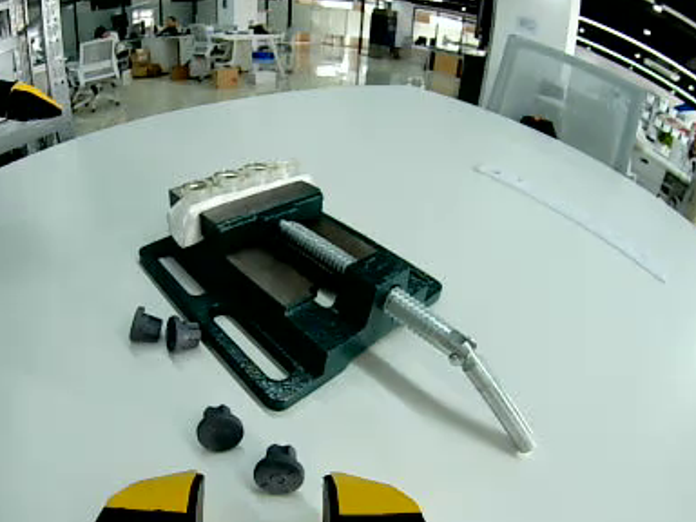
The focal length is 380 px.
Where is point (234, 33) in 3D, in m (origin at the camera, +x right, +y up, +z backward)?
(-1.212, 2.797, -3.914)

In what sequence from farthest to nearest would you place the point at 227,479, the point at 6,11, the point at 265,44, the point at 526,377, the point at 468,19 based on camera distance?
the point at 468,19
the point at 265,44
the point at 6,11
the point at 526,377
the point at 227,479

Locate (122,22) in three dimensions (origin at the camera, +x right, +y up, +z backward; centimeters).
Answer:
(-314.8, 376.6, -424.7)

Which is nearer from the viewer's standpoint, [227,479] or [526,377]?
[227,479]

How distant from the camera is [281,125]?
1.688 feet

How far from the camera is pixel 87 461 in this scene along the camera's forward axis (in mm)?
112

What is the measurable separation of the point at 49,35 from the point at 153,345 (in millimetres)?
946

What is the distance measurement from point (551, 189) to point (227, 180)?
0.457 meters

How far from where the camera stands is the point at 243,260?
0.655ft

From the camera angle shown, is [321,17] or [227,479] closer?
[227,479]

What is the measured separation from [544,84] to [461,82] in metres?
4.420

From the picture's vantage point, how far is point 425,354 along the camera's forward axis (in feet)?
0.650

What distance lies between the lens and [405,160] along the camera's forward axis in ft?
1.484

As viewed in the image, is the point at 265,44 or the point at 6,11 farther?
the point at 265,44

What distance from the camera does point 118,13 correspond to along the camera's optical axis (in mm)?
4164

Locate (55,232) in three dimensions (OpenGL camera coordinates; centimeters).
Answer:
(-22.8, 2.7, -23.8)

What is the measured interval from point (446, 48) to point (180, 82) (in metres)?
3.888

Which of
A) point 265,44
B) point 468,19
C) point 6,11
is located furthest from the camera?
point 468,19

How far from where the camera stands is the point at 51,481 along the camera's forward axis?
0.099m

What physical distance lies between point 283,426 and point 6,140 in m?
1.000

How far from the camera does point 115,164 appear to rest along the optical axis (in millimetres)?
357

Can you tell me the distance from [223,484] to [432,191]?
334 mm

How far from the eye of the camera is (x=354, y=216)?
312 mm
